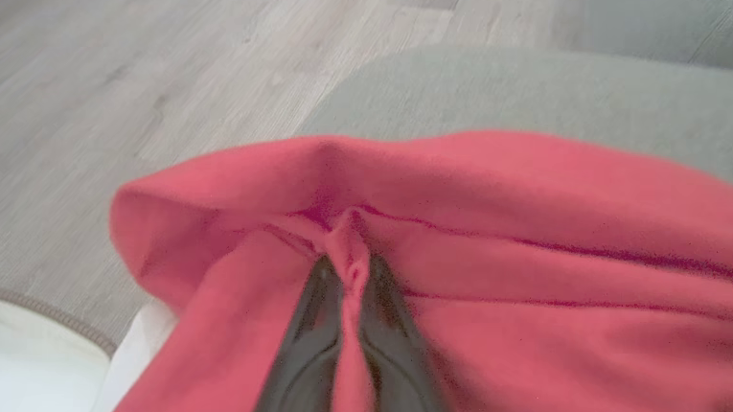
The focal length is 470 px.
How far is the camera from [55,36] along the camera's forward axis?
114.7 centimetres

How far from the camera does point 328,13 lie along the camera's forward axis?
1121 mm

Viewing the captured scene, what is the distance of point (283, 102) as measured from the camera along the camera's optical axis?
2.986 ft

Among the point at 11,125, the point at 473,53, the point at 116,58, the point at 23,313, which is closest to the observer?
the point at 473,53

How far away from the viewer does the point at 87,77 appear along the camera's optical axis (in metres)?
1.01

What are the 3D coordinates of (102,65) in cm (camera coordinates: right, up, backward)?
(-59.7, 31.8, -104.2)

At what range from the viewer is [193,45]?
42.18 inches

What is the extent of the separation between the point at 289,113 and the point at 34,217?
0.47 meters

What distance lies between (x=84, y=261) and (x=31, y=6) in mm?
1016

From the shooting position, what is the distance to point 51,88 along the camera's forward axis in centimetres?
99.8

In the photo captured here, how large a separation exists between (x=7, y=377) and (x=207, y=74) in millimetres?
700

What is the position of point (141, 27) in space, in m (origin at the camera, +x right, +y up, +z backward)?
(-0.554, 0.441, -1.143)

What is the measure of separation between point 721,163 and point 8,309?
59.7cm

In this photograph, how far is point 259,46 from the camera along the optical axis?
1048 mm

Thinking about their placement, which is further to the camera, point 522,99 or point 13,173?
point 13,173

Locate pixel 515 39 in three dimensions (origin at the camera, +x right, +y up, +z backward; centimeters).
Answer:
(31.2, 34.7, -100.2)

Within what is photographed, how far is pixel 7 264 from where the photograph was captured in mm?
694

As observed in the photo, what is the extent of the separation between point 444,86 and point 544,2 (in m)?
0.98

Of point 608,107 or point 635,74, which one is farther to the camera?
point 635,74

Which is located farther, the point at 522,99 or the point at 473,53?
the point at 473,53

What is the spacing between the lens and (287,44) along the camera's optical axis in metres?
1.04

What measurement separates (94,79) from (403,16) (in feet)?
2.31

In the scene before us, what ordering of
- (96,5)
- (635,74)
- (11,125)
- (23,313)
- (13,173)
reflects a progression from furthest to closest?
1. (96,5)
2. (11,125)
3. (13,173)
4. (23,313)
5. (635,74)
